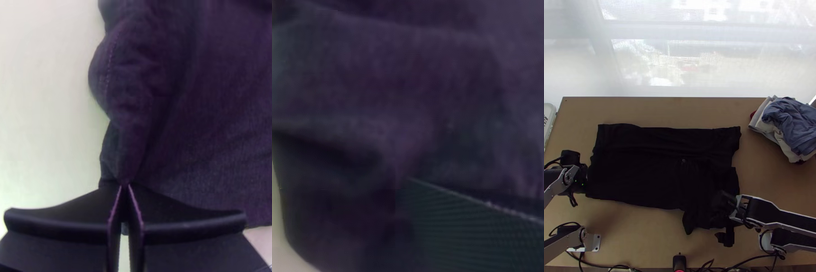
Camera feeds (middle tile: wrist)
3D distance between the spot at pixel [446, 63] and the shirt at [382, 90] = 33 millimeters
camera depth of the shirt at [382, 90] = 128 millimeters
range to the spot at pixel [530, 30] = 155 millimeters
